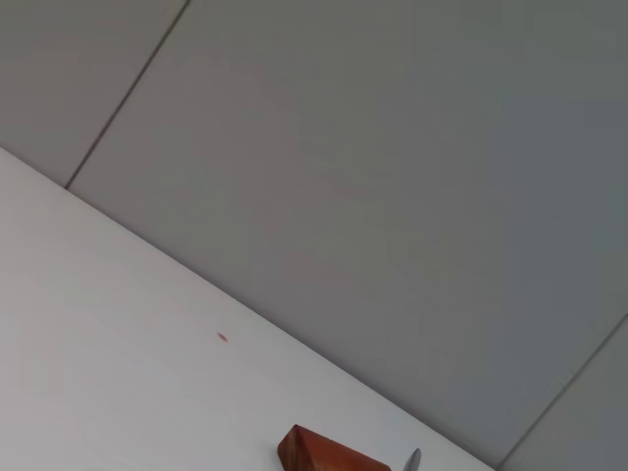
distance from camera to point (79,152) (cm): 40.6
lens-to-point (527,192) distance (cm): 43.6
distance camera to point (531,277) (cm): 45.2
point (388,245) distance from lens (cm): 43.9
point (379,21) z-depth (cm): 40.2
